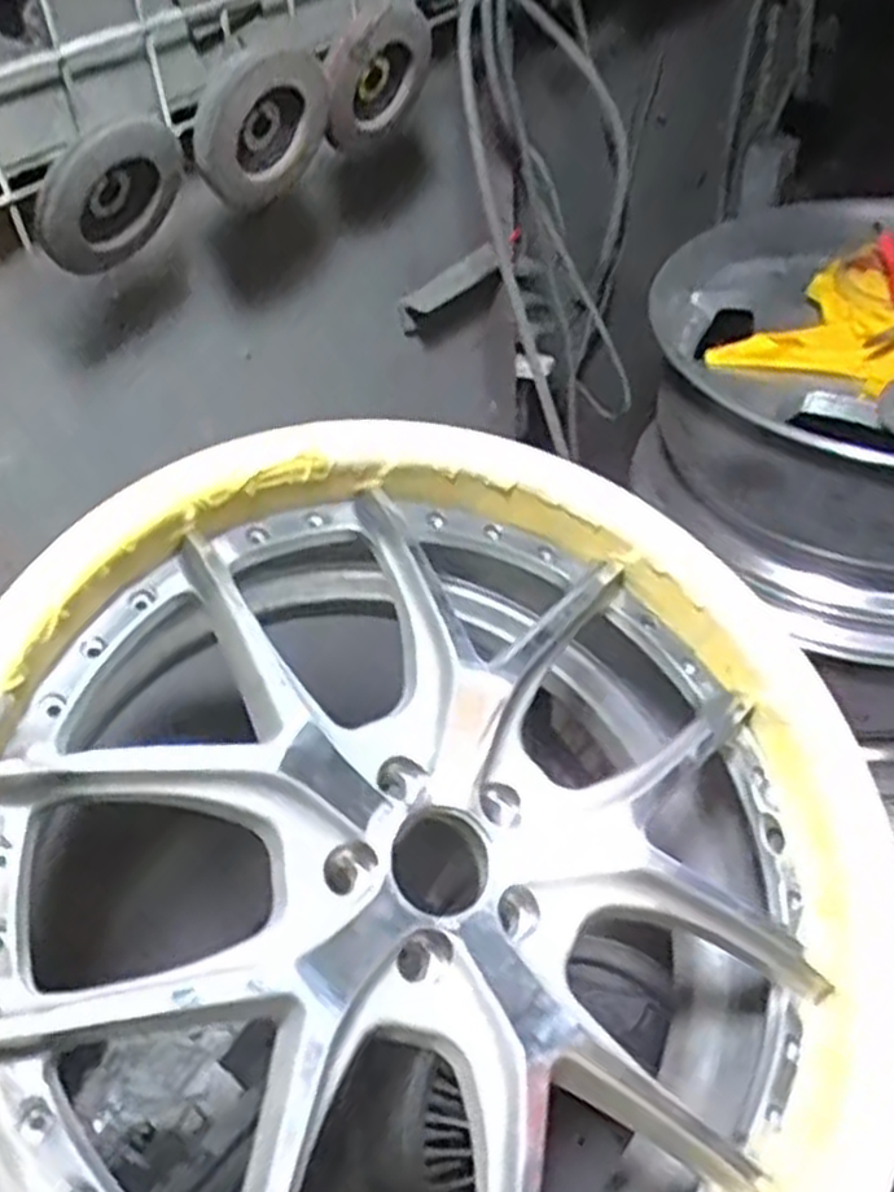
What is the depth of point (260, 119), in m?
0.59
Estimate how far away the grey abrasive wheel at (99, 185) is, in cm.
54.8
